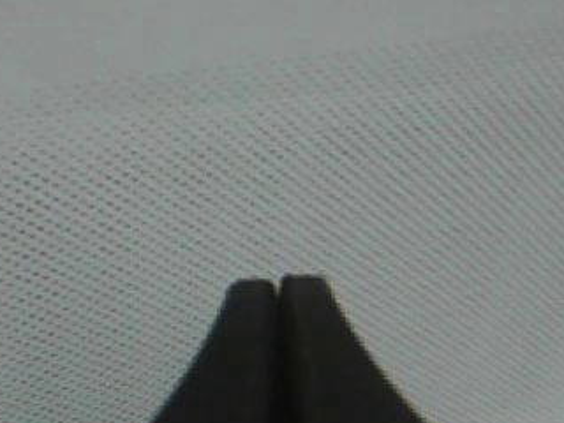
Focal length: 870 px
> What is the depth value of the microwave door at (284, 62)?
15.5 cm.
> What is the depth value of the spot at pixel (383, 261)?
19.7 cm.
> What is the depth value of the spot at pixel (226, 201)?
16.9 cm.
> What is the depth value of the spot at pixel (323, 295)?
11.2 cm.
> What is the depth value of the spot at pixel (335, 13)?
15.3 cm.
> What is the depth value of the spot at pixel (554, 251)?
22.0 cm.
